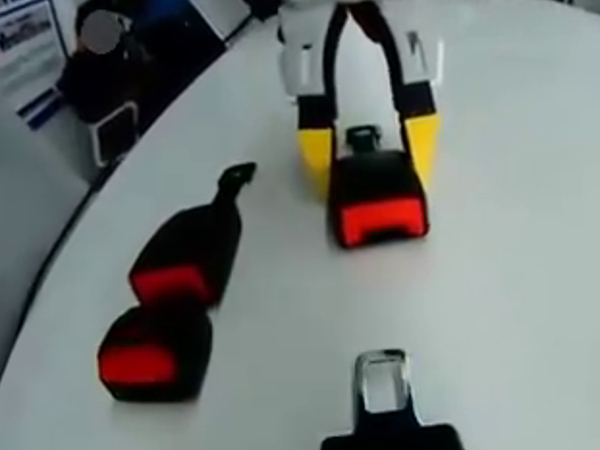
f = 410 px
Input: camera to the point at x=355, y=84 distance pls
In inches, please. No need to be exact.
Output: 18 inches
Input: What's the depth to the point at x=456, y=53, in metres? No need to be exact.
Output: 0.54 metres
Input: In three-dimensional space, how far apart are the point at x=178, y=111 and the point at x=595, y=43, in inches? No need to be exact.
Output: 30 inches
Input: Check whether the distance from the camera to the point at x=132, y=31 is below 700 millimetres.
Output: no
